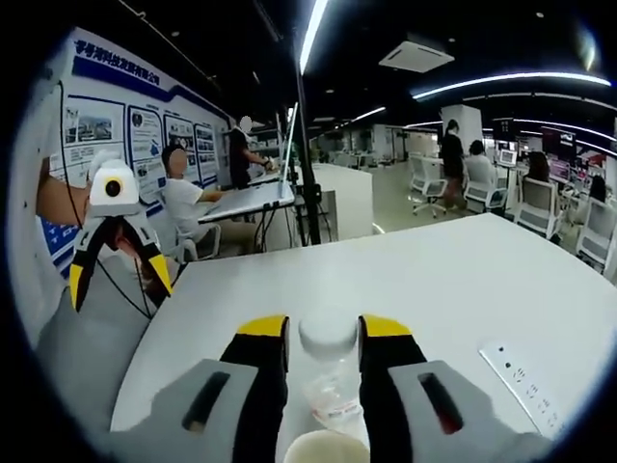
Which one is farther, camera-wise: the bottle at (333, 386) or the spot at pixel (442, 170)? Tell me briefly.
The spot at pixel (442, 170) is the farther one.
So how far away from us is the spot at pixel (491, 189) in this picture? No need to be exact. Tell me briefly.
The camera is 1.9 m from the spot at pixel (491, 189).
Has the spot at pixel (191, 209) got more than 2.1 m of space between it and the camera?
No.
